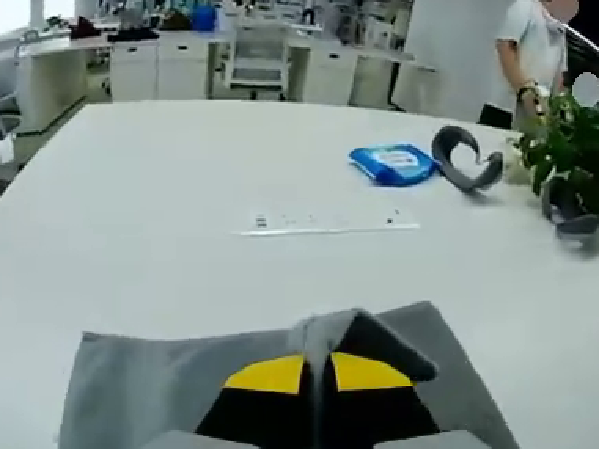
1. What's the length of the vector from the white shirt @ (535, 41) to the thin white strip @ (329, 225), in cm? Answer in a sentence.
In the real scene, the white shirt @ (535, 41) and the thin white strip @ (329, 225) are separated by 147.2 centimeters, point to point.
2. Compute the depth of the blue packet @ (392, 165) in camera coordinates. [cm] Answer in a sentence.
From the viewpoint of this photo, the blue packet @ (392, 165) is 62.0 centimeters away.
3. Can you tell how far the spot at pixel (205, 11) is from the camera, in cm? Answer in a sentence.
The spot at pixel (205, 11) is at a depth of 269.4 centimeters.
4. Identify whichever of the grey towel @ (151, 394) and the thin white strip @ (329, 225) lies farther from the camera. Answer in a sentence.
Looking at the grey towel @ (151, 394) and the thin white strip @ (329, 225), the one further back is the thin white strip.
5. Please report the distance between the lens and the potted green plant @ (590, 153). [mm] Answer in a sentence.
The potted green plant @ (590, 153) has a depth from the camera of 491 millimeters.
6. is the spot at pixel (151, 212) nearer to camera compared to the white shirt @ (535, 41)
Yes
